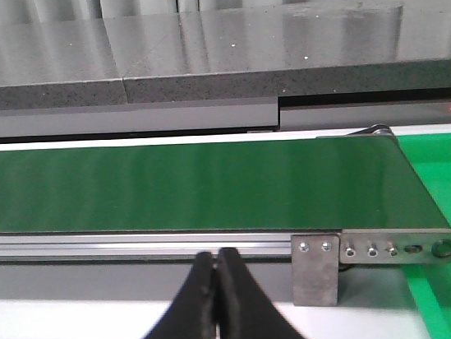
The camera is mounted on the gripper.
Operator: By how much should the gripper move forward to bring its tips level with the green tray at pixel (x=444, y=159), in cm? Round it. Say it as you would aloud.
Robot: Thirty-four centimetres.
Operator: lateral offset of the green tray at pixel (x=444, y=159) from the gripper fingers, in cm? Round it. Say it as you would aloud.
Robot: Twenty-six centimetres to the right.
